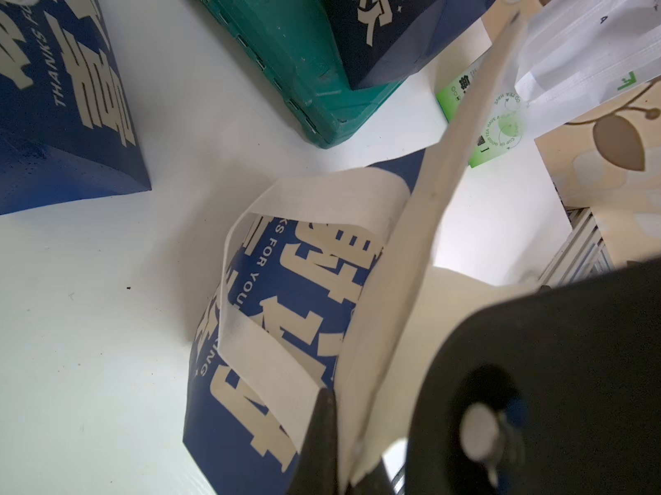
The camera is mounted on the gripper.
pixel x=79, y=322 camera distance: 0.25 m
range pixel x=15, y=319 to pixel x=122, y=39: 0.25 m
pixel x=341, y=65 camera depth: 0.29 m
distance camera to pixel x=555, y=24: 0.27 m
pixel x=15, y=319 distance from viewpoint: 0.24 m
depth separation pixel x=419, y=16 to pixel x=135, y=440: 0.06 m
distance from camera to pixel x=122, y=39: 0.27 m
